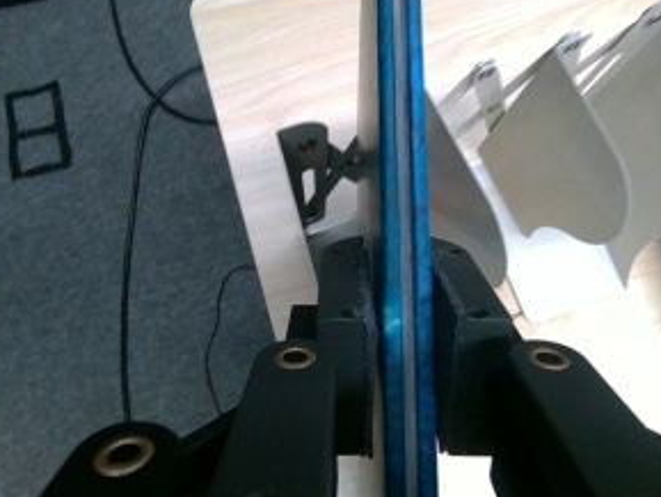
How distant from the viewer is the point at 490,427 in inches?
3.05

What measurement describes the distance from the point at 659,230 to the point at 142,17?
3.819 ft

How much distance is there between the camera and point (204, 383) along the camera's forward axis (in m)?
0.97

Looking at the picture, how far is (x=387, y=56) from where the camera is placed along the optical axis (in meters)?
0.09

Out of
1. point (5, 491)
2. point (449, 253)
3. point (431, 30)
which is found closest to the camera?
point (449, 253)

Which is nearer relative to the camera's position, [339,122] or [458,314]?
[458,314]

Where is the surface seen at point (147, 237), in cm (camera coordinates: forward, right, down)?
(102.7, -37.3, -2.4)

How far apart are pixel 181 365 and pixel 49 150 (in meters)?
0.54

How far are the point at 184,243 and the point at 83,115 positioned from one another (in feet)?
1.21

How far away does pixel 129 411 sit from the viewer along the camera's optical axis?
95.5cm

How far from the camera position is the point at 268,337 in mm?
986

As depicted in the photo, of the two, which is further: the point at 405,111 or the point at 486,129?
the point at 486,129

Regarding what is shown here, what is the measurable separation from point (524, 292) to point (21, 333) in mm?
975

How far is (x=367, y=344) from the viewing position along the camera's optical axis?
0.258ft

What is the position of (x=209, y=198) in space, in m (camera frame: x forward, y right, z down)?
(1.046, -0.252, -0.105)

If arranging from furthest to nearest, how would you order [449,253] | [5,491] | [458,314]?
1. [5,491]
2. [449,253]
3. [458,314]

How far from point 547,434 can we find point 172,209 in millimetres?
1048

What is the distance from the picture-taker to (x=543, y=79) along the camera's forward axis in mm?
265

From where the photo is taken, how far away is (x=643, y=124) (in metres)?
0.30

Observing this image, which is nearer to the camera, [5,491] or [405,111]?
[405,111]

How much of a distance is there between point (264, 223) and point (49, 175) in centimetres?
87.1

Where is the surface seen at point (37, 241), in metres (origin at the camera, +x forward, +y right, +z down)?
(1.023, -0.593, -0.014)

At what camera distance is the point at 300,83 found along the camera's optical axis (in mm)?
410
